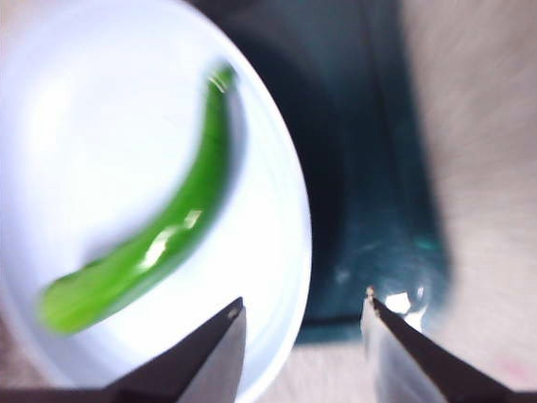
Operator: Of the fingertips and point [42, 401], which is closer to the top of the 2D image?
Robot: The fingertips.
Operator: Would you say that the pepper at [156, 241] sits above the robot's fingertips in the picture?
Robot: Yes.
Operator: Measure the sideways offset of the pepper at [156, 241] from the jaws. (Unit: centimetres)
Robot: Left by 6.7 centimetres.
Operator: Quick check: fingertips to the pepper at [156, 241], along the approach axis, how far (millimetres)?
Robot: 70 millimetres.
